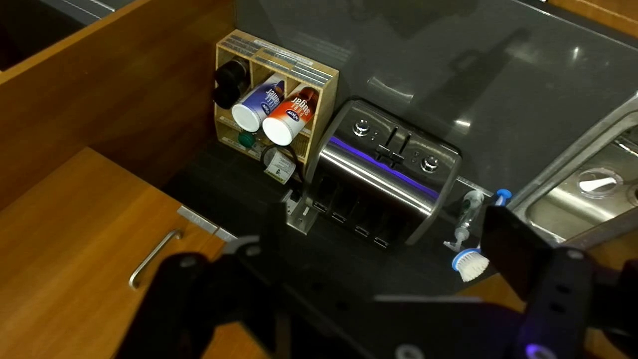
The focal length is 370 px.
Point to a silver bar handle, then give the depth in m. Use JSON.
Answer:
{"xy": [149, 258], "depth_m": 0.590}

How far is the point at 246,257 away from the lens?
0.11 metres

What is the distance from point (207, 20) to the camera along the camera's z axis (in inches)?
31.20

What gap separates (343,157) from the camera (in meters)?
0.81

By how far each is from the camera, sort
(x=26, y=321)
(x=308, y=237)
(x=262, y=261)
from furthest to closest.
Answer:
(x=308, y=237)
(x=26, y=321)
(x=262, y=261)

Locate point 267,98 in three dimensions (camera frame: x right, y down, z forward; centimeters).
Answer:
(-11.8, -18.6, 83.7)

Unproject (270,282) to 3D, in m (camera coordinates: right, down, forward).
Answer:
(-0.013, 0.027, 0.096)

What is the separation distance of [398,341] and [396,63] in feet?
2.46

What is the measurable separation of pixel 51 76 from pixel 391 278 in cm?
81.3

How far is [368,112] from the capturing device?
855 mm

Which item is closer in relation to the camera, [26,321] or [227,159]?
[26,321]

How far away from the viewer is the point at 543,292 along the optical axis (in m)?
0.09

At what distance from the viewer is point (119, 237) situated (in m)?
0.61

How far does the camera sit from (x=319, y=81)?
2.679ft

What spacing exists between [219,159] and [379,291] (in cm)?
58.7

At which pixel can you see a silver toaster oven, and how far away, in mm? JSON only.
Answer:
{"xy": [389, 164], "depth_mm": 805}

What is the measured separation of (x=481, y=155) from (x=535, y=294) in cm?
80.0

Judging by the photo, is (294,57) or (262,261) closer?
(262,261)

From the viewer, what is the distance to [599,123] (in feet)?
2.10
